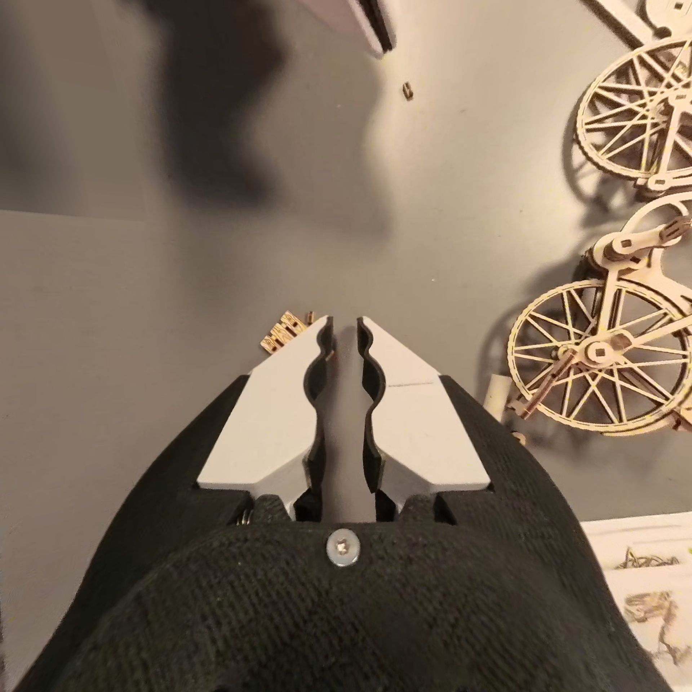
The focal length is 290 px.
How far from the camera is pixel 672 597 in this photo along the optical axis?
126mm

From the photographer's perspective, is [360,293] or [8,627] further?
[8,627]

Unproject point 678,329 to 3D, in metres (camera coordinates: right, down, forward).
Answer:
(0.132, -0.006, 0.115)

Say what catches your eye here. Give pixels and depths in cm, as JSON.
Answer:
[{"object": "tiny wooden peg", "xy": [408, 92], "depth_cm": 14.7}]

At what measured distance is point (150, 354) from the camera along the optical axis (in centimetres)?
17.4

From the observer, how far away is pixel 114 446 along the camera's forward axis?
0.589ft

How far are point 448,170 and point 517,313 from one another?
0.08 meters

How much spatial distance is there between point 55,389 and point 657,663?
356 mm

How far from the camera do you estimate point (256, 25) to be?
156mm

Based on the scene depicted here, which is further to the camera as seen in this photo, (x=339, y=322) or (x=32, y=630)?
(x=32, y=630)

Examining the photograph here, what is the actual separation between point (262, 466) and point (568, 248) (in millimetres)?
170

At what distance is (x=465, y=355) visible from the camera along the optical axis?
0.504ft

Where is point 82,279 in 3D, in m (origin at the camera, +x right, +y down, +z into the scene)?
(-0.160, -0.040, 0.176)

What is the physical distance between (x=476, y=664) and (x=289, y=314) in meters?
0.14

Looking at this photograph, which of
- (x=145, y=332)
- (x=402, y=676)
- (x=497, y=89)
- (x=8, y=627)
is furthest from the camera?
(x=8, y=627)

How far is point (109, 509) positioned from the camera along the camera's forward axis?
0.597 feet

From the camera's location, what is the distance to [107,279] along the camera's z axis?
6.87 inches

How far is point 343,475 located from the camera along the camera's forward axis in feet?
0.54
